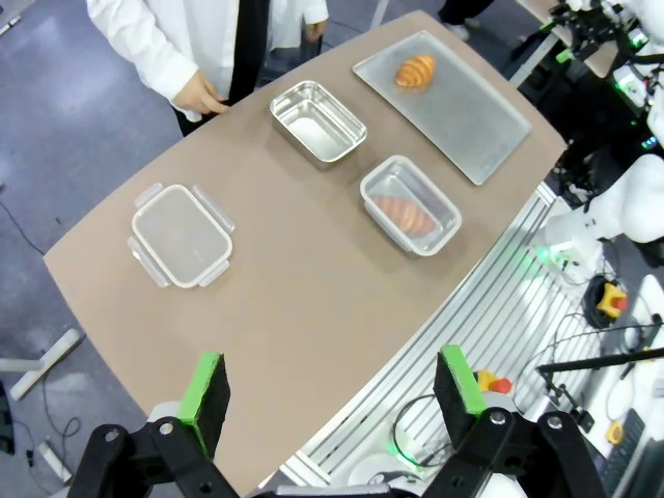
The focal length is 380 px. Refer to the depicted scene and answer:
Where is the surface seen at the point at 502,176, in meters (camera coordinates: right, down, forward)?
(0.407, -0.185, 0.822)

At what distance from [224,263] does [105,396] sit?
1.165 metres

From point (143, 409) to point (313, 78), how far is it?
776mm

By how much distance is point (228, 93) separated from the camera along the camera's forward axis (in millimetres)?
810

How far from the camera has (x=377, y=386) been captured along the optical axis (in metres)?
0.782

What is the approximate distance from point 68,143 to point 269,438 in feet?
6.002

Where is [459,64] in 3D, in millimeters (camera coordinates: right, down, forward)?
(351, -522, 906)

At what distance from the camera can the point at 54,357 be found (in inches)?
48.96

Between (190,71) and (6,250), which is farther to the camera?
(6,250)

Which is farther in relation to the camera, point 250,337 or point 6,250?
point 6,250

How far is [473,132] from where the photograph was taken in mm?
842

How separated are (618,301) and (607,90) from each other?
1.365m

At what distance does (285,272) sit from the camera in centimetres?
67.4

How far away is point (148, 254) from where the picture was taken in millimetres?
636

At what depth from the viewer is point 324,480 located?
27.55 inches

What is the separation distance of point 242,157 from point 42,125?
1.746 meters

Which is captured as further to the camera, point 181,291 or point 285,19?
point 285,19

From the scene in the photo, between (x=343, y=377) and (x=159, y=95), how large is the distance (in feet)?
5.818

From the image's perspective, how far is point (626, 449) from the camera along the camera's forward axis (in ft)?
2.566

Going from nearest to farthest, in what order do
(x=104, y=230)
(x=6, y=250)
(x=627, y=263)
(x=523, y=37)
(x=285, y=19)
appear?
(x=104, y=230) → (x=285, y=19) → (x=6, y=250) → (x=627, y=263) → (x=523, y=37)

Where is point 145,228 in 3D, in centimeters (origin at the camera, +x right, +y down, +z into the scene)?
(-34.9, -4.8, 64.7)

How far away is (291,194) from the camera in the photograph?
71.7cm

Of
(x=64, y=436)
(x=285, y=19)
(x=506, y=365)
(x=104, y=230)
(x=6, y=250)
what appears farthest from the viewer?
(x=6, y=250)
